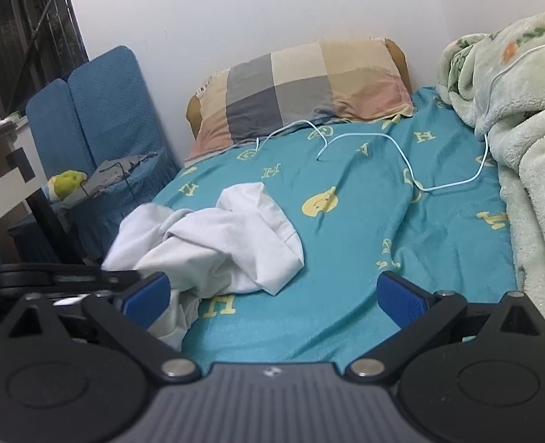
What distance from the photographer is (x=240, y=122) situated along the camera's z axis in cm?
98.9

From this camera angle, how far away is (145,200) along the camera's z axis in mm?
1076

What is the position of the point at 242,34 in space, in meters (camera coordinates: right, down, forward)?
(-0.122, -0.742, 1.132)

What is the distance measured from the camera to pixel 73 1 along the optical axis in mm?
1060

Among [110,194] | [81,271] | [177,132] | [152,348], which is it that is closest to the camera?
[152,348]

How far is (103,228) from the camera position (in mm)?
1088

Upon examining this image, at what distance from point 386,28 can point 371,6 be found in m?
0.110

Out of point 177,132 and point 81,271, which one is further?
point 177,132

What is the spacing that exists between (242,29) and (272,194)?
2.924ft

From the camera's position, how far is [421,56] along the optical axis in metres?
1.100

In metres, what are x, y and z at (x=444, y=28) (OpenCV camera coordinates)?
(0.727, -0.789, 1.031)

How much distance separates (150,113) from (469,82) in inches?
48.16

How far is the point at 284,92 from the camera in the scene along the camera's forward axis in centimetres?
97.1

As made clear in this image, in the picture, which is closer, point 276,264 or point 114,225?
point 276,264

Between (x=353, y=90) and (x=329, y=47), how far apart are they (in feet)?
0.741

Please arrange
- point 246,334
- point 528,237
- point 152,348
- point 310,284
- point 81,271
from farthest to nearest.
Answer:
1. point 310,284
2. point 246,334
3. point 528,237
4. point 81,271
5. point 152,348

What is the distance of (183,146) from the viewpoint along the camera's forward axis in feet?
4.603

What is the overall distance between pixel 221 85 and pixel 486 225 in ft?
3.243

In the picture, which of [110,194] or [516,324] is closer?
[516,324]

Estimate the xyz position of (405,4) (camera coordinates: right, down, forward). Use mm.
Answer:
(540, -861, 1003)

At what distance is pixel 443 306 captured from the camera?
79 millimetres

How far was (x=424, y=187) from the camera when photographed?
18.81 inches

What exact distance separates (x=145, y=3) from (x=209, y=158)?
0.832m
